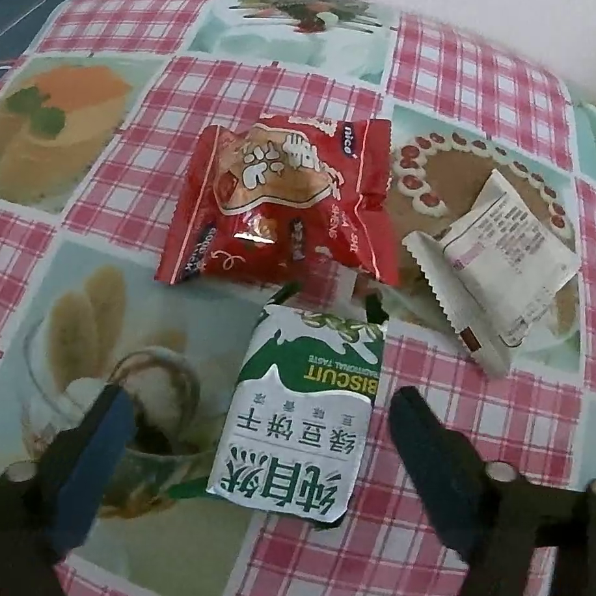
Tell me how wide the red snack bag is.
Looks like 3 in.
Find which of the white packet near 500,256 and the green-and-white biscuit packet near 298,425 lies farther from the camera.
Probably the white packet.
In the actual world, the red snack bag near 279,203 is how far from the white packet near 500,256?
Roughly 3 in.
